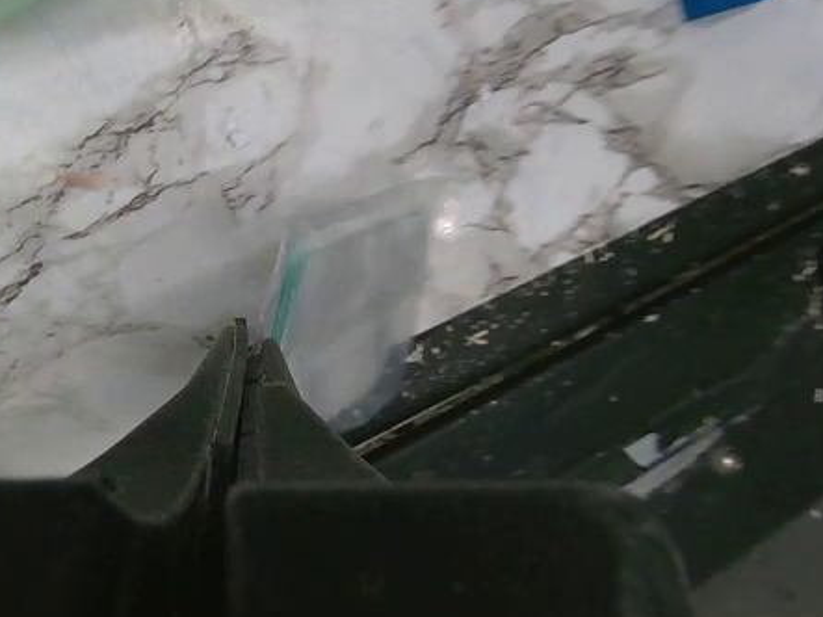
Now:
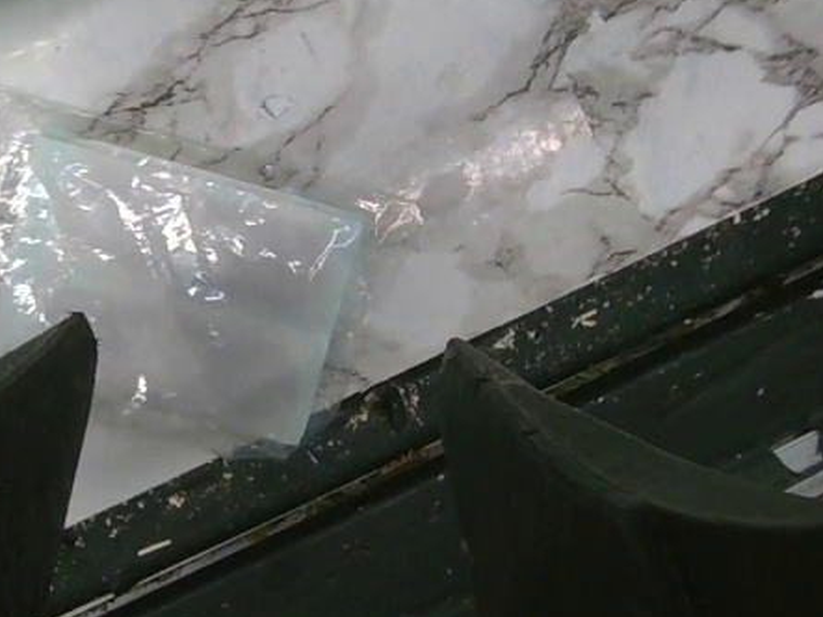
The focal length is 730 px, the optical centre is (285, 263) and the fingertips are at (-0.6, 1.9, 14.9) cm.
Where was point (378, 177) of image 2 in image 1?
[318, 204]
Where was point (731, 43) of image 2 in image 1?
[581, 118]
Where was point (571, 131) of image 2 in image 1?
[468, 177]
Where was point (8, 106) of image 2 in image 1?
[7, 123]
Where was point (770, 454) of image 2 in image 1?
[621, 452]
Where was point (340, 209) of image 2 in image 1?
[288, 229]
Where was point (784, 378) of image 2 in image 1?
[630, 388]
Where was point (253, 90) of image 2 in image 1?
[220, 125]
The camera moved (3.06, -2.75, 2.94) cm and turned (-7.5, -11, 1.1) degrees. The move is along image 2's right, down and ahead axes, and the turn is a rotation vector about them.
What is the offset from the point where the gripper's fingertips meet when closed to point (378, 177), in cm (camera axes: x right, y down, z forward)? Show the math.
In image 1: (318, 204)
Lens distortion: small
With the camera's turn undone = (318, 204) rotated by (7.5, 11, -1.1) degrees = (462, 101)
Parallax in x = 462 - 378 = 84 px
Pixels from centre = 462 - 285 = 177 px
Depth = (focal length * move right - pixels from centre * move ahead) / parallax = (730 * 3.06 - 177 * 2.94) / 84 = (2233.8 - 520.38) / 84 = 1713.42 / 84 = 20.4 cm
Right of the camera = (x - centre x) * depth / focal length = (378 - 285) * 20.4 / 730 = 2.6 cm
Down from the camera = (y - centre y) * depth / focal length = (177 - 263) * 20.4 / 730 = -2.4 cm
From the fingertips = (right, down, depth) - fingertips = (2.6, -2.4, 20.4) - (-0.6, 1.9, 14.9) = (3.2, -4.3, 5.5) cm
Between the fingers? no
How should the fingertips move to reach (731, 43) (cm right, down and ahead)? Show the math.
In image 1: (581, 118)
Lens distortion: small
With the camera's turn undone = (581, 118) rotated by (7.5, 11, -1.1) degrees = (772, -15)
Parallax in y = -15 - 43 = -58 px
Pixels from centre = -15 - 263 = -278 px
Depth = (focal length * move down - pixels from centre * move ahead) / parallax = (730 * (-2.75) - (-278) * 2.94) / (-58) = (-2007.5 - (-817.32)) / (-58) = -1190.18 / (-58) = 20.5 cm
Right of the camera: about 12.7 cm
Down from the camera: about -6.3 cm
From the fingertips = (right, down, depth) - fingertips = (12.7, -6.3, 20.5) - (-0.6, 1.9, 14.9) = (13.3, -8.2, 5.6) cm
Between the fingers? no
